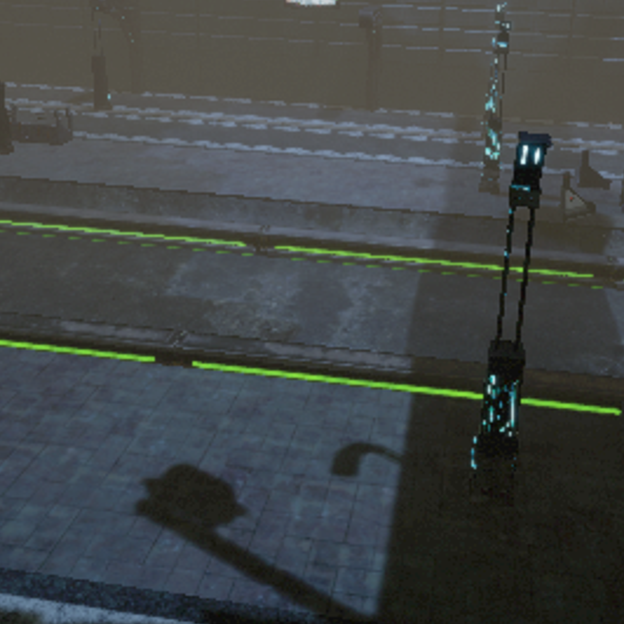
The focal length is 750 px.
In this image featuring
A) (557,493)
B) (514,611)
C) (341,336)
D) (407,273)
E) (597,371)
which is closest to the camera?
(514,611)

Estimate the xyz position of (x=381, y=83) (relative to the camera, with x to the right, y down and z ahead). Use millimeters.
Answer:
(3455, -11297, 35546)

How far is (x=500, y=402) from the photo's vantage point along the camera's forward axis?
10.8 meters

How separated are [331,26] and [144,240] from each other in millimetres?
17481

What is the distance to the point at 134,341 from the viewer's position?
16.4 metres

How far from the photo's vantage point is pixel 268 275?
21042mm

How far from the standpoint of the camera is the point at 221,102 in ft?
120

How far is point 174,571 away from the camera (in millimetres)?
10374

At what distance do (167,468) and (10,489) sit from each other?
221cm

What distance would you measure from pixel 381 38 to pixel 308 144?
27.2 ft

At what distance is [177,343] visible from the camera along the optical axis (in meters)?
16.3

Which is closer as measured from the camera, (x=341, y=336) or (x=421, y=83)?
(x=341, y=336)

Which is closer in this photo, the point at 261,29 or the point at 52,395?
the point at 52,395

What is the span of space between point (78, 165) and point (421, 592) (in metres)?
20.9

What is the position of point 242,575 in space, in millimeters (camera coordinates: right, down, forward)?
(-828, 3302, 10278)

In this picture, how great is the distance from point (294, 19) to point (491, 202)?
55.7 feet

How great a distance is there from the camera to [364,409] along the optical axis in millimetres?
13481

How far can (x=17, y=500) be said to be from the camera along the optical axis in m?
11.6

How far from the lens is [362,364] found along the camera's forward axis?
1548 centimetres

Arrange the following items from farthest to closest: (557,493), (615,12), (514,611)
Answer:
(615,12) → (557,493) → (514,611)

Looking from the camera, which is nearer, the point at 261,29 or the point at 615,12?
the point at 615,12

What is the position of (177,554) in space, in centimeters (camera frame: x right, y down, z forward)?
(-172, 312, 1062)

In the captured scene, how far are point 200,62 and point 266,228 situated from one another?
61.3 feet
